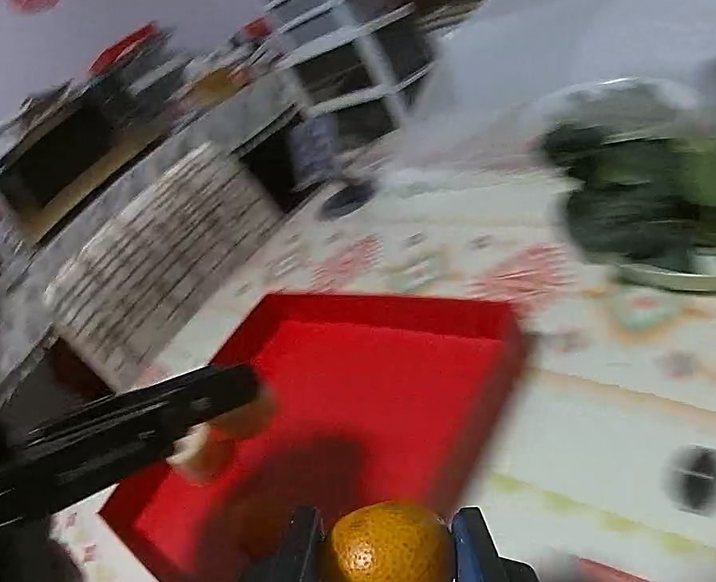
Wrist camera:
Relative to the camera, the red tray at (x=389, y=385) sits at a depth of 31.3 cm.
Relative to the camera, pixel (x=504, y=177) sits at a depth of 47.4 cm.
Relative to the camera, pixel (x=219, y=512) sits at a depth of 29.0 cm.
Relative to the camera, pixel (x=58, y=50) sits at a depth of 144.0 cm.
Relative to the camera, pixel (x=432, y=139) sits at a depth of 52.0 cm.
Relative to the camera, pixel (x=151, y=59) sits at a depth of 158.4 cm.
